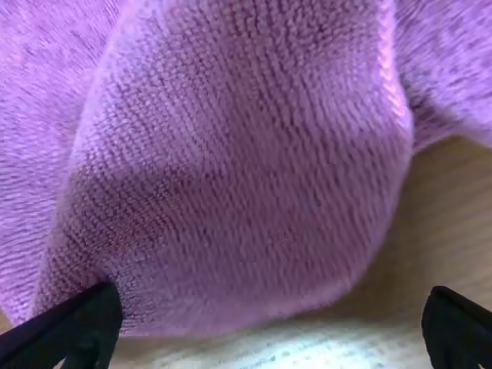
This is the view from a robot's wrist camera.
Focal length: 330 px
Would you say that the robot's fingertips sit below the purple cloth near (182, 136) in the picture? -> Yes.
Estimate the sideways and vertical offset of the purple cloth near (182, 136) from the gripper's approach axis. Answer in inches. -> Left by 0.8 inches and up by 1.8 inches.
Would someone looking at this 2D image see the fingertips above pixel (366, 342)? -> Yes.
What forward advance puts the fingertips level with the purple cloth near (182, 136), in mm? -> 13 millimetres.
